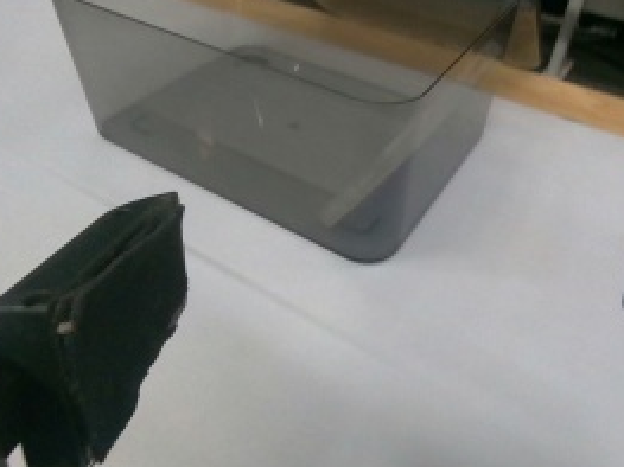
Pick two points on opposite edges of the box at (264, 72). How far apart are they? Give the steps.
Actual span ≈ 25.3 cm
Edge pixels: (57, 13), (479, 133)
Span in the image = √((479 − 57)² + (133 − 13)²) = 439 px
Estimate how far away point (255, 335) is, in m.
0.23
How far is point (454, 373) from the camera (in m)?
0.23
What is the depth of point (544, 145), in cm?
35.9
